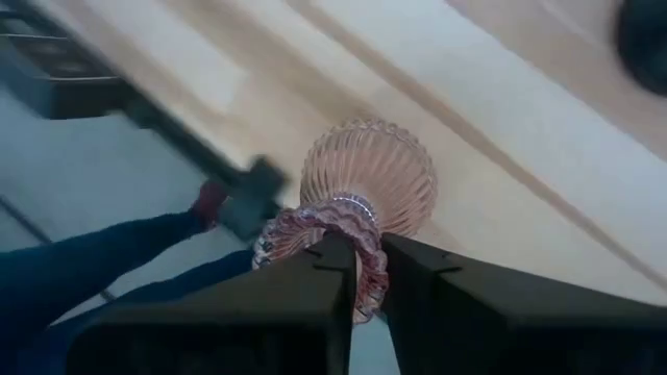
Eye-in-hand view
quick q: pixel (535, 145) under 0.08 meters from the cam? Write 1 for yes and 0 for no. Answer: 0
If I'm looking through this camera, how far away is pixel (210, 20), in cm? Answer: approximately 20.0 centimeters
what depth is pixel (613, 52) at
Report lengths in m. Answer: approximately 0.147 meters
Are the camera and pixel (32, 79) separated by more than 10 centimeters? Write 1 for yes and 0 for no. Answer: 1
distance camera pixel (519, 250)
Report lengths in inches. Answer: approximately 7.2 inches
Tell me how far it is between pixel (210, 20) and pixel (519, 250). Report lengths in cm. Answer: approximately 22.0 centimeters
